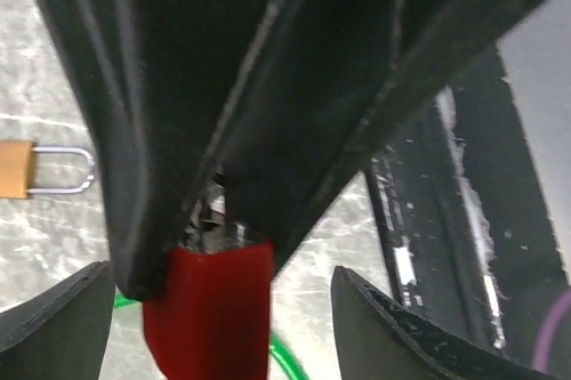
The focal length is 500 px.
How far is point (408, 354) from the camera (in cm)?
8.3
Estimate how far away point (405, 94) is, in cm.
6.5
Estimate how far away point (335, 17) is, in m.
0.066
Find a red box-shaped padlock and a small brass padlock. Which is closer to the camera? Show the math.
Red box-shaped padlock: at (207, 317), depth ≈ 8.6 cm
Small brass padlock: at (11, 163), depth ≈ 47.5 cm
Comparison: 8.6 < 47.5
Closer to the camera: red box-shaped padlock
